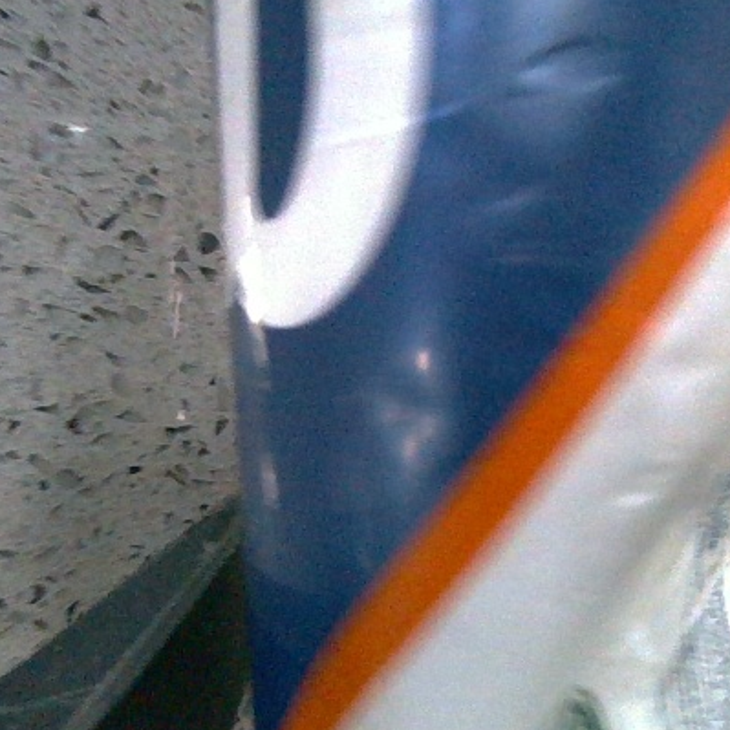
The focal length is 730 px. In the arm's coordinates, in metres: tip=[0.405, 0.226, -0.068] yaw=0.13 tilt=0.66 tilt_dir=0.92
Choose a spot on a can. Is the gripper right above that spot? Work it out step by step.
Can: at (450, 569)
Spot straight below the gripper: (518, 505)
Error right in the picture: about -0.017 m
Error up in the picture: about -0.003 m
Picture right, in the arm's axes = (cos(yaw), sin(yaw)) = (cos(0.13), sin(0.13)) = (0.992, 0.130)
Picture up, in the arm's axes = (-sin(yaw), cos(yaw)) = (-0.130, 0.992)
Move = error right * picture right + error up * picture up = -0.017 * (0.992, 0.130) + (-0.003) * (-0.130, 0.992) = (-0.016, -0.005) m
New position = tip + move = (0.405, 0.226) + (-0.016, -0.005) = (0.389, 0.221) m
Length of the move = sqrt((-0.016)^2 + (-0.005)^2) = 0.017 m
Lined up (within 0.02 m)? 0.017 < 0.02, so yes
